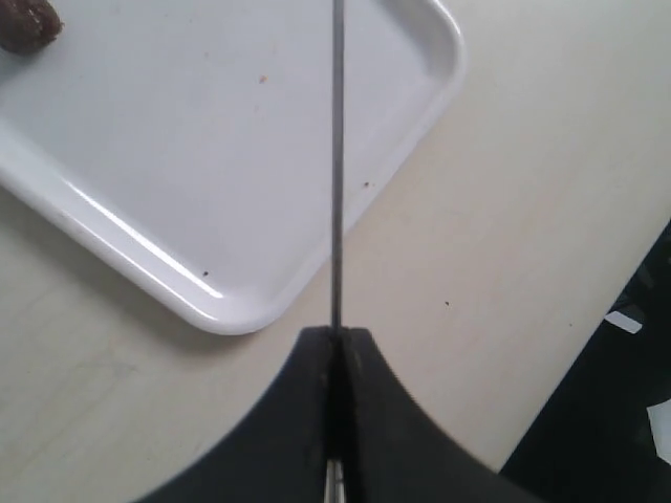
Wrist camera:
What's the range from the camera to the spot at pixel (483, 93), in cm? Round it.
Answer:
28 cm.
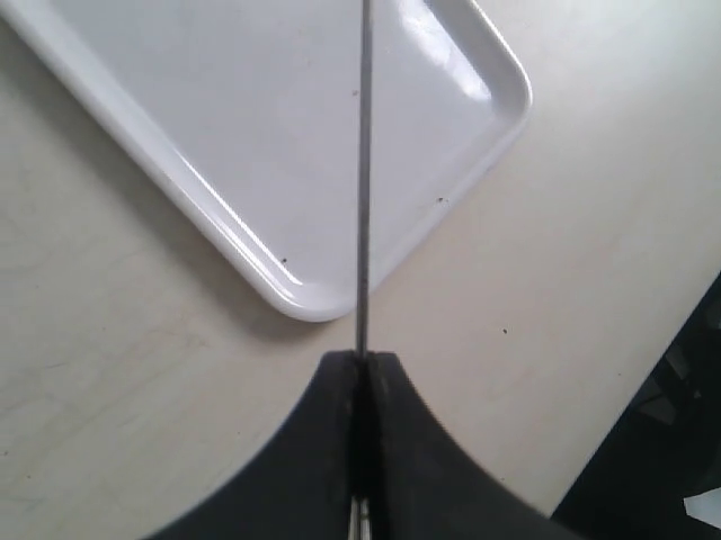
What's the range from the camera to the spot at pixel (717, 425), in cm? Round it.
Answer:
45 cm.
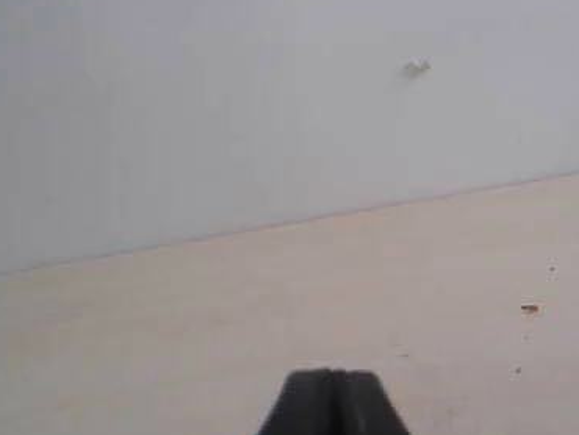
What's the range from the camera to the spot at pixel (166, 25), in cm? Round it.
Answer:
61 cm.
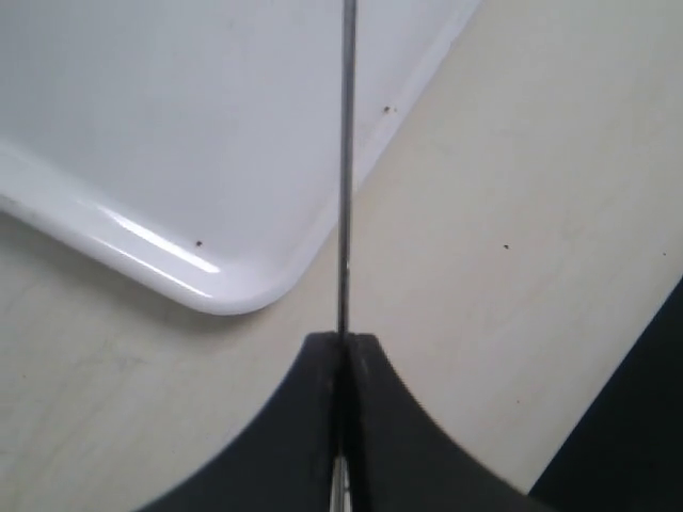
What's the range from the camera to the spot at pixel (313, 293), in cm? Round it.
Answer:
21 cm.
